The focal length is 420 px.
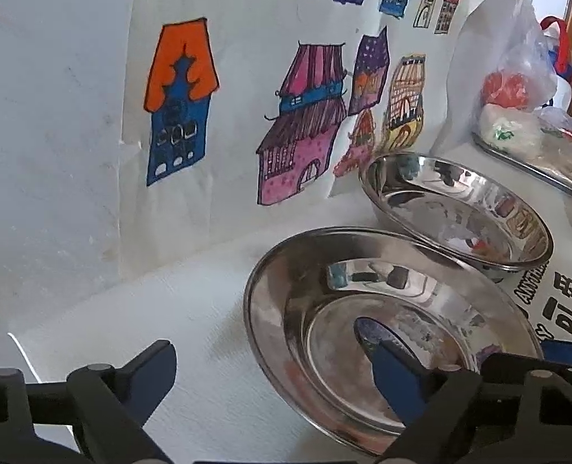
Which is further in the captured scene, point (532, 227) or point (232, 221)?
point (532, 227)

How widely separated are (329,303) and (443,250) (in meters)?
0.07

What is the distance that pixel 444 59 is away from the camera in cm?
39.8

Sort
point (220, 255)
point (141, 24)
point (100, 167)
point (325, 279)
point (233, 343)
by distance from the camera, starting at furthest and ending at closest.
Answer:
point (220, 255) > point (325, 279) > point (233, 343) > point (100, 167) > point (141, 24)

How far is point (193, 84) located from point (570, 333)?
0.29 metres

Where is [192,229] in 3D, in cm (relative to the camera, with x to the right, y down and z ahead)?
(-5.4, -0.1, 23.9)

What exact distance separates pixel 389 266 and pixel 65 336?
17.4cm

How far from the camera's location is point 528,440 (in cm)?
6.0

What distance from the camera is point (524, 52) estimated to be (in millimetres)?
514

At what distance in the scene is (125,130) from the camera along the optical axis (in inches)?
6.91

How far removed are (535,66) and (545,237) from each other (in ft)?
1.20

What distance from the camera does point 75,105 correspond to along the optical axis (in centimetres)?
15.1

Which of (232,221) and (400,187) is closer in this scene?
(232,221)

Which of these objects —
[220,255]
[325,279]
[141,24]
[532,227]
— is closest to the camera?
[141,24]

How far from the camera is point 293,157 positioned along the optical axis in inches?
11.11

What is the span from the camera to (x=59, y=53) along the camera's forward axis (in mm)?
134

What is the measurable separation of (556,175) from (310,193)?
15.11 inches

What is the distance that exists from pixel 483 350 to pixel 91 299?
0.672 ft

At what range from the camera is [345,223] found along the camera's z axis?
0.31 m

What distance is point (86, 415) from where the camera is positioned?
0.235 ft

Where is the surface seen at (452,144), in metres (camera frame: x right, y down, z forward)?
(0.216, -0.115, 0.512)

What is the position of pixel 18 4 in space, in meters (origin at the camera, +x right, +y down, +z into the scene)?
(-0.093, -0.082, 0.111)

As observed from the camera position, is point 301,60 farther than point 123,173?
Yes
